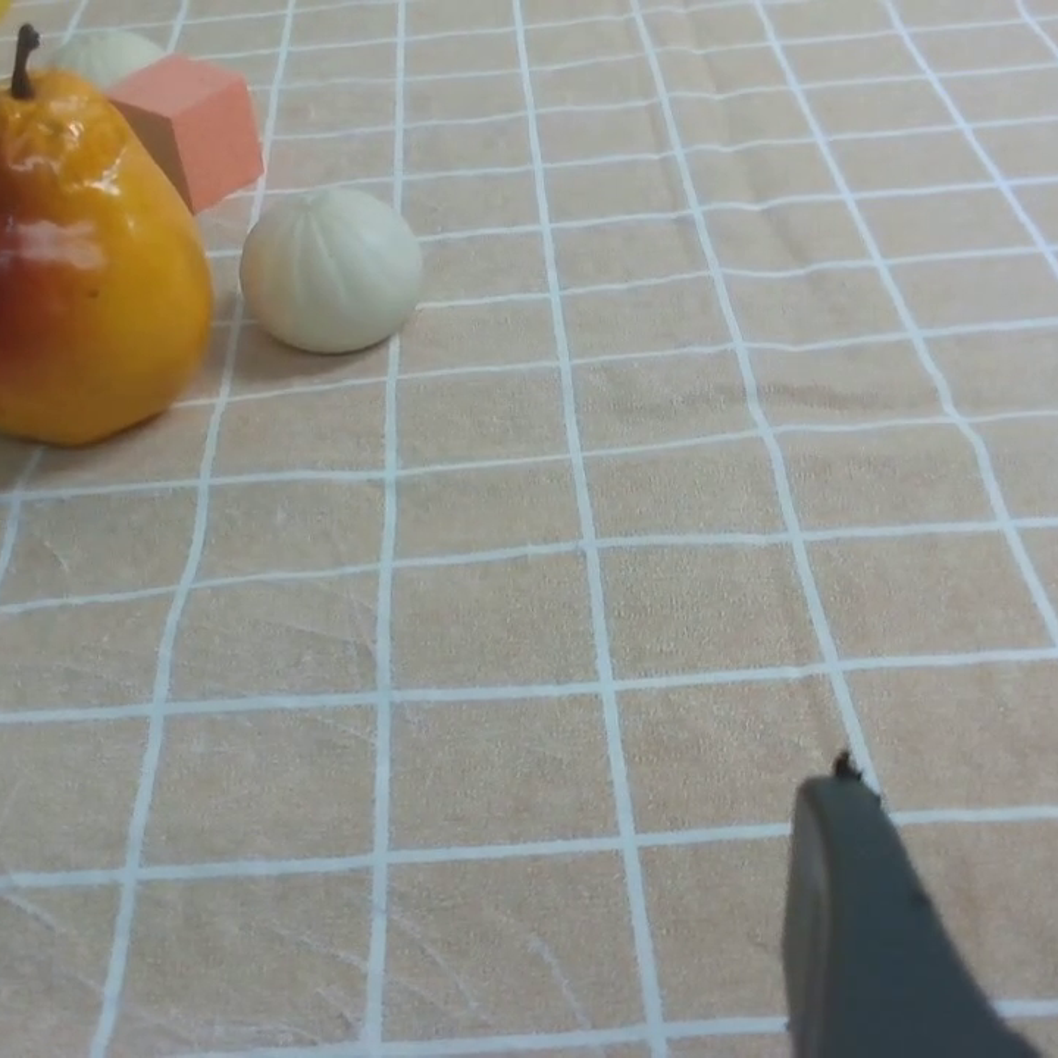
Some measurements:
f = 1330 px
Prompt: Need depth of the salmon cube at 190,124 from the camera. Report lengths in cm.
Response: 41.9 centimeters.

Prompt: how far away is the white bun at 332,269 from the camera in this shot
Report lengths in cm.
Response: 35.7 centimeters.

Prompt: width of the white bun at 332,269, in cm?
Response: 5.1 centimeters.

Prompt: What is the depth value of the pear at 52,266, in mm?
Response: 308 millimeters.

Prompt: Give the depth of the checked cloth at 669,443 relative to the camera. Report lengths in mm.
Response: 332 millimeters.

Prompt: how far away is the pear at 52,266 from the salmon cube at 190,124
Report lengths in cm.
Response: 13.1 centimeters.

